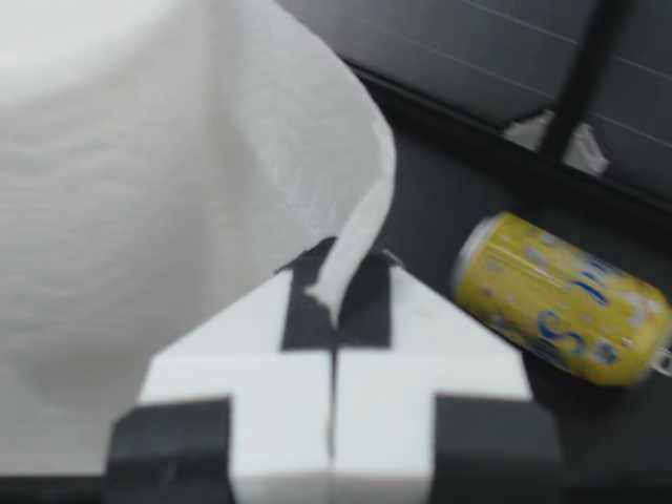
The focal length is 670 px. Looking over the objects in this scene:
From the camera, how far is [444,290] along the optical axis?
1.469 ft

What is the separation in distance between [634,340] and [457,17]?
299mm

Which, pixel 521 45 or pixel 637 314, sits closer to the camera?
pixel 637 314

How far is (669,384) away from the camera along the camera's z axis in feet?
1.322

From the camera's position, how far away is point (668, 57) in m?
0.449

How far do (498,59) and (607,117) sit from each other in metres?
0.094

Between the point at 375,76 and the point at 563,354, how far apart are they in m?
0.335

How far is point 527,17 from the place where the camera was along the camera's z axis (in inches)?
19.36

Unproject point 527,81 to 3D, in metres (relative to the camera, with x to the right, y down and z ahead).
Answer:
(0.150, -0.140, 0.516)

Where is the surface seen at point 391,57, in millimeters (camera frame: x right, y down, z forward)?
(52, -182, 594)

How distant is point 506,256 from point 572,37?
19.2 centimetres

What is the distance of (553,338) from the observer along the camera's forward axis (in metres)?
0.381

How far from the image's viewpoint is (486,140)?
1.800ft

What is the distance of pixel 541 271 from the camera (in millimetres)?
385

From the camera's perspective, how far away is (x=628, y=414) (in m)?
0.387

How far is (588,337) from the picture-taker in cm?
37.0

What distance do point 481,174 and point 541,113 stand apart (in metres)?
0.065

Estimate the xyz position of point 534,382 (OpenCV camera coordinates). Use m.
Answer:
(0.121, 0.072, 0.399)

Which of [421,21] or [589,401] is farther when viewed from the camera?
[421,21]

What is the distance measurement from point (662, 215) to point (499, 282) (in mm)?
184
